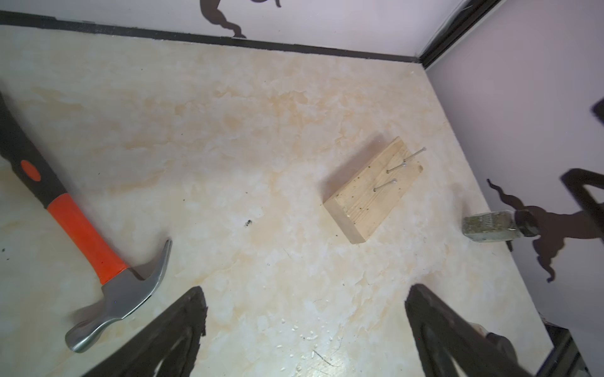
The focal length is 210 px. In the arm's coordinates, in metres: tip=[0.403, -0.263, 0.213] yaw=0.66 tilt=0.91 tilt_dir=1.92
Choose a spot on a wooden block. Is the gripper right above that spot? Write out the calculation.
Wooden block: pixel (359, 207)
Going straight down, the gripper lands at: (247, 281)
Error right in the image ≈ 0.157 m
Error up in the image ≈ 0.097 m
Image right, in the arm's axes = (cos(yaw), sin(yaw)) = (cos(0.66), sin(0.66)) = (0.790, 0.613)
Image up, in the arm's axes = (-sin(yaw), cos(yaw)) = (-0.613, 0.790)
Move = error right × image right + error up × image up = 0.157 × (0.790, 0.613) + 0.097 × (-0.613, 0.790) = (0.065, 0.173) m
Target = tip + move = (0.403, -0.263) + (0.065, 0.173) = (0.468, -0.090) m
Length of the move = √(0.065² + 0.173²) = 0.185 m
Lined up (within 0.02 m)? 0.185 ≥ 0.02, so no
